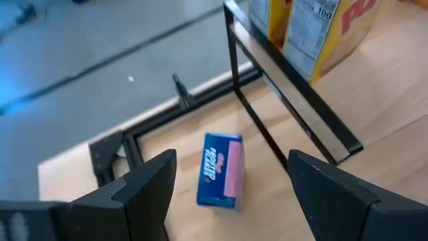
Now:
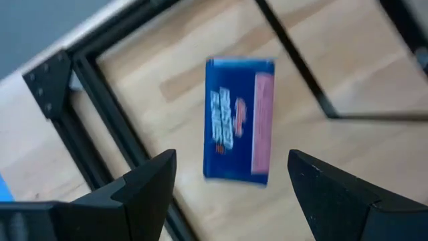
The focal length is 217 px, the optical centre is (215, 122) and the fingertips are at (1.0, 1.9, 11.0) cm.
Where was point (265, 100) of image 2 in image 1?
[234, 155]
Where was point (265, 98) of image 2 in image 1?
[234, 154]
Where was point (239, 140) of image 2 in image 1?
[218, 175]
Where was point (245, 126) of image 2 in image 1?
[222, 167]
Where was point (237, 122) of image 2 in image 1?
[218, 165]
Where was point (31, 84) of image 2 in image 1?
[92, 150]
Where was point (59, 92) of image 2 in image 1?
[109, 157]
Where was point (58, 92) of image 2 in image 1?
[108, 156]
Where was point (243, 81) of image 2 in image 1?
[223, 144]
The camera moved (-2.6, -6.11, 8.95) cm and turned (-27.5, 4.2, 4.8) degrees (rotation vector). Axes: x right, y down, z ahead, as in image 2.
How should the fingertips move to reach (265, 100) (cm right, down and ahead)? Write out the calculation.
Match in image 1: (234, 155)
Lens distortion: small
Without the rotation = (234, 155) rotated by (27.5, -4.2, -4.8) degrees = (216, 47)
Disparity in y = 47 - 100 = -53 px
Pixels from centre = 47 - 122 = -75 px
Depth = (focal length · move down - pixels from centre · move ahead) / disparity = (217 · (-6.11) - (-75) · 8.95) / (-53) = (-1325.87 - (-671.25)) / (-53) = -654.62 / (-53) = 12.4 cm
Right of the camera = (x - centre x) · depth / focal length = (265 - 215) · 12.4 / 217 = 2.9 cm
Down from the camera = (y - centre y) · depth / focal length = (100 - 122) · 12.4 / 217 = -1.3 cm
Offset = (right, down, depth) - fingertips = (2.9, -1.3, 12.4) - (1.0, 1.9, 11.0) = (1.9, -3.2, 1.4) cm
Between the fingers? no
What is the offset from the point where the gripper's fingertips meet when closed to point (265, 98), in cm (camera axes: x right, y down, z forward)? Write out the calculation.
Match in image 1: (234, 154)
Lens distortion: small
Without the rotation = (234, 154) rotated by (27.5, -4.2, -4.8) degrees = (216, 46)
Disparity in y = 46 - 98 = -52 px
Pixels from centre = 46 - 122 = -76 px
Depth = (focal length · move down - pixels from centre · move ahead) / disparity = (217 · (-6.11) - (-76) · 8.95) / (-52) = (-1325.87 - (-680.2)) / (-52) = -645.67 / (-52) = 12.4 cm
Right of the camera = (x - centre x) · depth / focal length = (265 - 215) · 12.4 / 217 = 2.9 cm
Down from the camera = (y - centre y) · depth / focal length = (98 - 122) · 12.4 / 217 = -1.4 cm
Offset = (right, down, depth) - fingertips = (2.9, -1.4, 12.4) - (1.0, 1.9, 11.0) = (1.9, -3.3, 1.4) cm
Between the fingers? no
